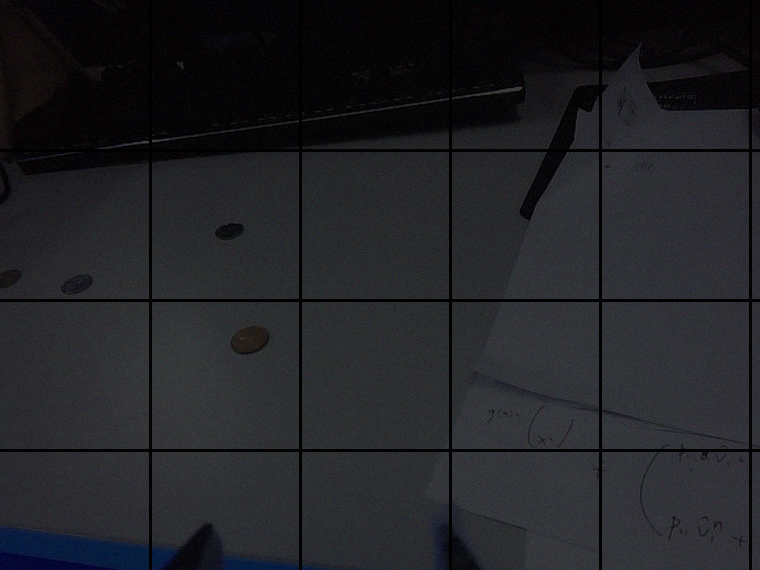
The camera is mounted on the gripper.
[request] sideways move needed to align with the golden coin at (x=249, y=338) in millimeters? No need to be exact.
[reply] 66 millimetres left
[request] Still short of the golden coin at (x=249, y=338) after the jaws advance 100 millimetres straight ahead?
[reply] Yes
